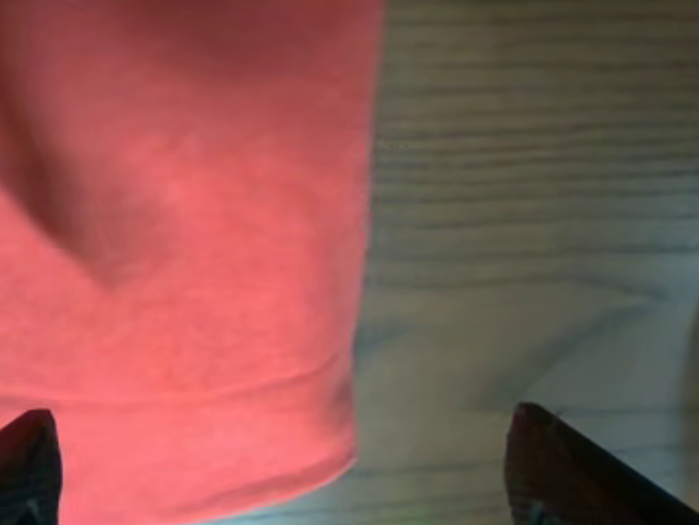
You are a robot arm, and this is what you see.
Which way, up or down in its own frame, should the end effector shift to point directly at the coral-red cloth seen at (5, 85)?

up

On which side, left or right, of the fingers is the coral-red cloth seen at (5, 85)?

left

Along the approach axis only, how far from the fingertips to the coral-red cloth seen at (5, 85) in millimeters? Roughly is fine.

33 mm

